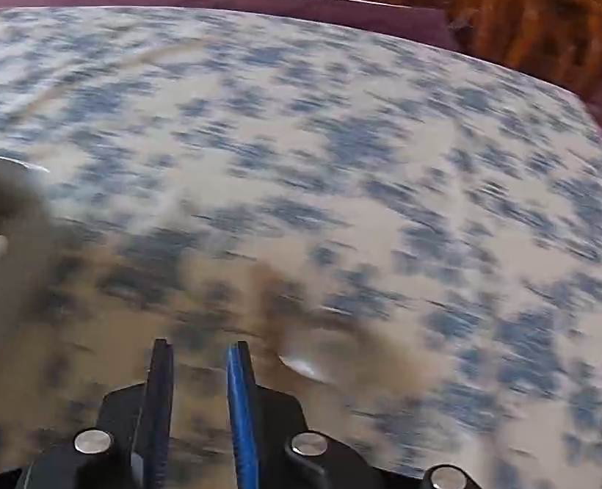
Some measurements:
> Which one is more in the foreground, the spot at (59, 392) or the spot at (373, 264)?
spot at (59, 392)
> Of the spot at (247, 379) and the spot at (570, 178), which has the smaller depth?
spot at (247, 379)
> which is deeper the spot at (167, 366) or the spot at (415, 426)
spot at (415, 426)
